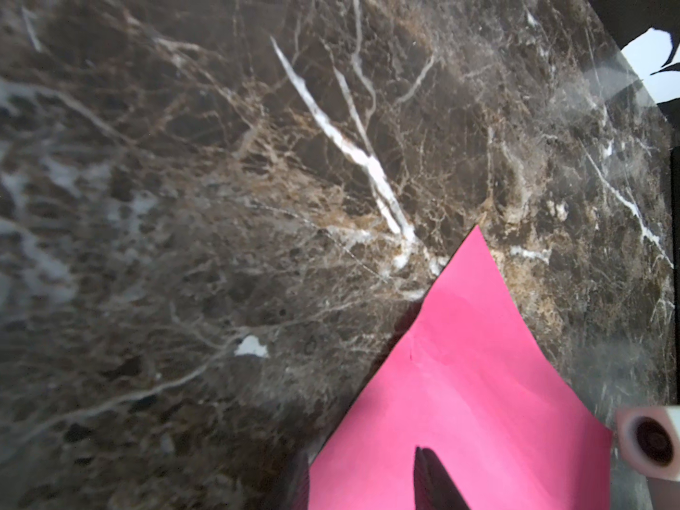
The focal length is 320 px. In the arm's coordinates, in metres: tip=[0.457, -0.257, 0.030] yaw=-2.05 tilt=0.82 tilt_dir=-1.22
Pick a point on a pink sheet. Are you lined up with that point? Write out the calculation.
Pink sheet: at (465, 393)
Spot straight below the gripper: (338, 451)
Error right in the picture: about 0.059 m
Error up in the picture: about 0.010 m
Picture right, in the arm's axes = (cos(yaw), sin(yaw)) = (cos(-2.05), sin(-2.05)) = (-0.461, -0.887)
Picture up, in the arm's axes = (-sin(yaw), cos(yaw)) = (0.887, -0.461)
Move = error right * picture right + error up * picture up = 0.059 * (-0.461, -0.887) + 0.010 * (0.887, -0.461) = (-0.018, -0.057) m
Target = tip + move = (0.457, -0.257) + (-0.018, -0.057) = (0.439, -0.314) m
Length of the move = sqrt((-0.018)^2 + (-0.057)^2) = 0.060 m
Lined up (within 0.02 m)? 0.060 >= 0.02, so no
